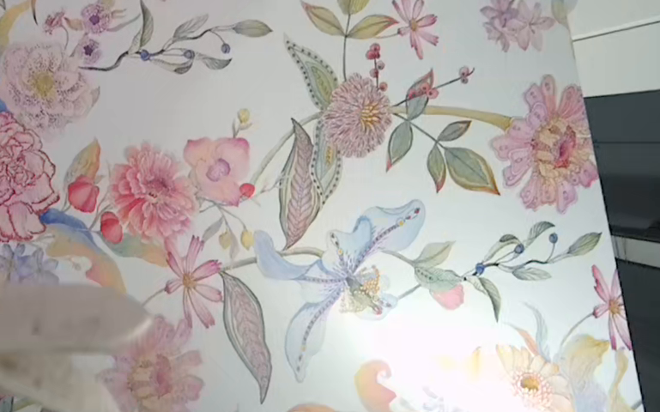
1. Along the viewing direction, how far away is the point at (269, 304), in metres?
0.768 metres
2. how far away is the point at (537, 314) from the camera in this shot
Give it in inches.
35.9 inches
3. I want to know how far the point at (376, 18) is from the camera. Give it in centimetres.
79.9 centimetres
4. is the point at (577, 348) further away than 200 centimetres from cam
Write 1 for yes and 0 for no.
0
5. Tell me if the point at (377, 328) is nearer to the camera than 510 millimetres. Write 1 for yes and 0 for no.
0
